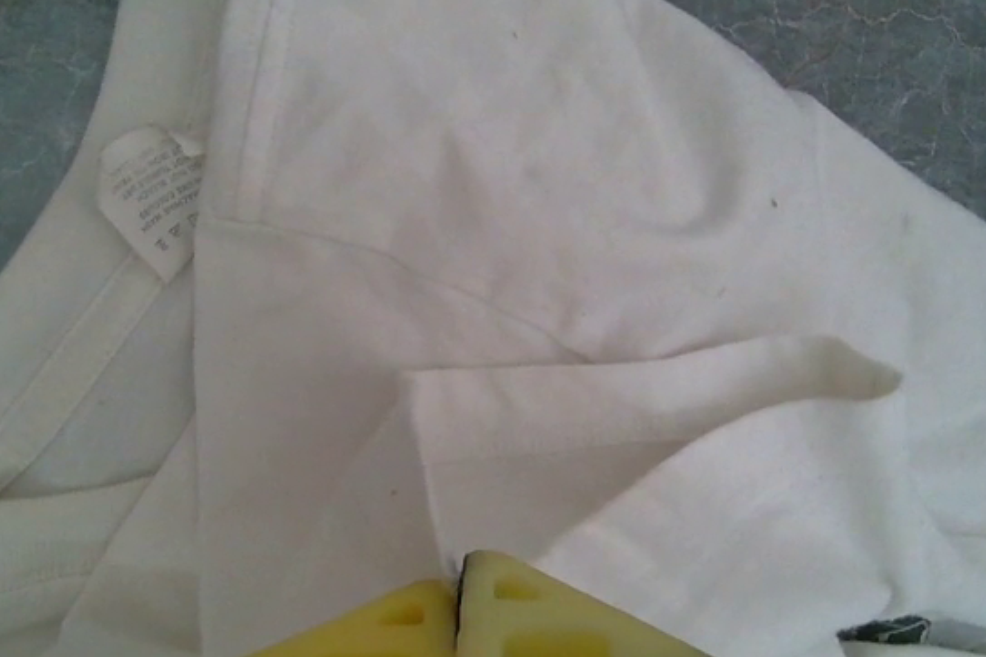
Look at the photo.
| the small white label at pixel (153, 167) length (cm) | 2.8 |
| the small white label at pixel (153, 167) camera range (cm) | 15.5 |
